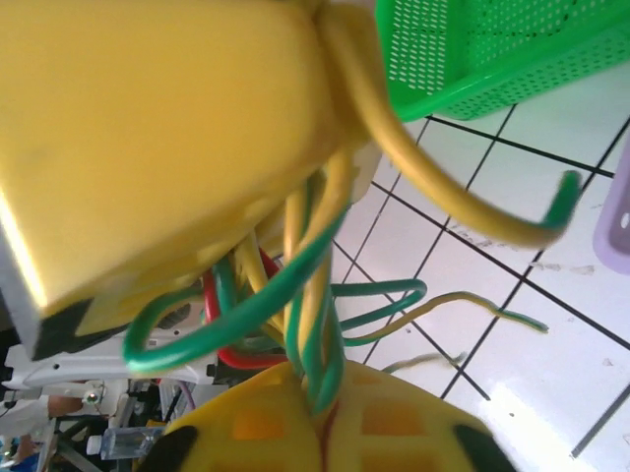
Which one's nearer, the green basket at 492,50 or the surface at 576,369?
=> surface at 576,369
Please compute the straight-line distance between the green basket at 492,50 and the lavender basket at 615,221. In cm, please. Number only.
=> 26.4
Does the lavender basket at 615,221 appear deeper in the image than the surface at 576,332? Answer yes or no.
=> No.
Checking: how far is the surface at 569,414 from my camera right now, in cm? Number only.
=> 27.6
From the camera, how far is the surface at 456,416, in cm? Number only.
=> 6.5
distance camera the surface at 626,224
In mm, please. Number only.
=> 219
